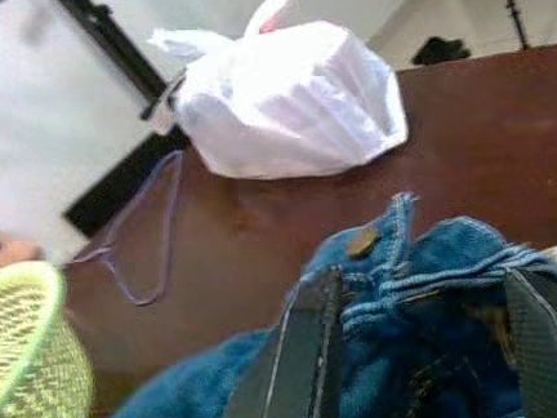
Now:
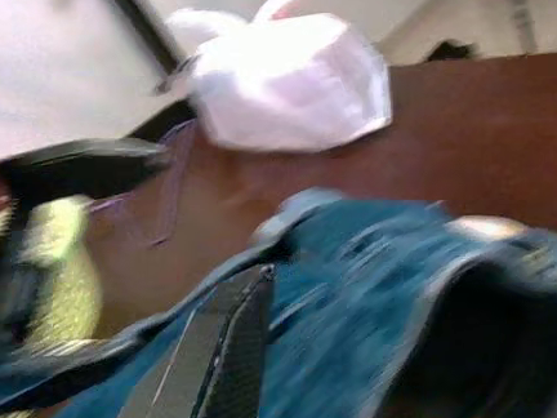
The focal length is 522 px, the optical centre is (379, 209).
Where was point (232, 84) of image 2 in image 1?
[223, 108]
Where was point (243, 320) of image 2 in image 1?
on the gripper
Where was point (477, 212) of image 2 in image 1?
[541, 242]
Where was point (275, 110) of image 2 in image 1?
[274, 133]
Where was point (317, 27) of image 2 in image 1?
[316, 37]
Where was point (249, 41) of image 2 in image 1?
[240, 58]
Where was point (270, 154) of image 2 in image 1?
[271, 182]
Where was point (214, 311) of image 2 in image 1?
on the gripper
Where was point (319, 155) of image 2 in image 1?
[329, 181]
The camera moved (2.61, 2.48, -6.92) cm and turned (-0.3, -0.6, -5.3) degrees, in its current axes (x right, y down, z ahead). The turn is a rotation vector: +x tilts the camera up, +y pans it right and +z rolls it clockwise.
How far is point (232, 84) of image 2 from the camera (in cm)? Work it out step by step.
In image 1: (223, 108)
Lens distortion: small
With the camera's turn undone = (223, 108) rotated by (0.3, 0.6, 5.3) degrees = (239, 92)
Shift in y = 92 - 84 = 8 px, too small to triangulate
Depth by eye ≈ 54.0 cm
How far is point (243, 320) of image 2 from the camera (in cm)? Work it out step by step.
In image 1: it moves with the camera, so can't triangulate
Depth by eye ≈ 8.8 cm
